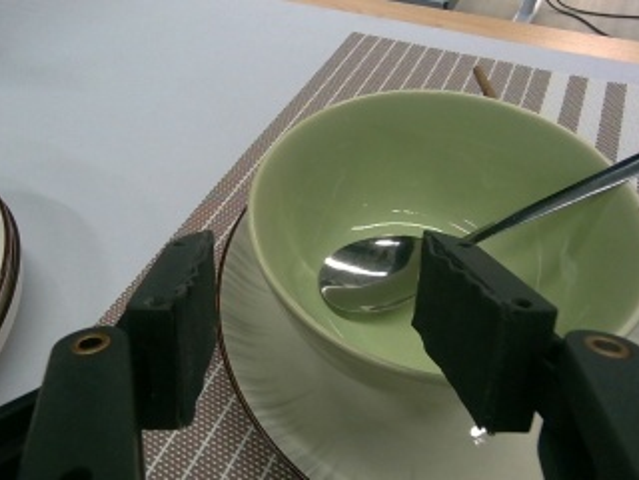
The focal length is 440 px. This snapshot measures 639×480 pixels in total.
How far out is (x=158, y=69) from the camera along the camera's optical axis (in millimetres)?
328

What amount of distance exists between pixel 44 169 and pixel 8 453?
25.0cm

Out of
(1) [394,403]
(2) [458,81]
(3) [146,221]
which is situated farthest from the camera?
(2) [458,81]

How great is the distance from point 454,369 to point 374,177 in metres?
0.12

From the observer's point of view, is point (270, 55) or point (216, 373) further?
point (270, 55)

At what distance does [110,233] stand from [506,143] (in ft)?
0.64

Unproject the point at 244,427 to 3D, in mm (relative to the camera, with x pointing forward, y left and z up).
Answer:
(166, 29, -72)

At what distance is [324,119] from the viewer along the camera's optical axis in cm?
17.2

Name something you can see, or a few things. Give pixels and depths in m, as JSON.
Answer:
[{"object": "green bowl", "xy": [456, 189], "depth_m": 0.194}]

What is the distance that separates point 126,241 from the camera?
22.3 centimetres

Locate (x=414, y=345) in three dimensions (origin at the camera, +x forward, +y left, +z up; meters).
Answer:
(0.176, -0.037, -0.041)

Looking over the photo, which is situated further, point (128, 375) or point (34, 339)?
point (34, 339)

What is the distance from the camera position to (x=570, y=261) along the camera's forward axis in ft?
0.52

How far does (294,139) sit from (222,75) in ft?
0.62

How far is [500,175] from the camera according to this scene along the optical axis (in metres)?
0.18

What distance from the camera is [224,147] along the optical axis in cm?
27.0

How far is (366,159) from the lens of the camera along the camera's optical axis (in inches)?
7.44

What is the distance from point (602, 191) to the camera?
14.9 centimetres
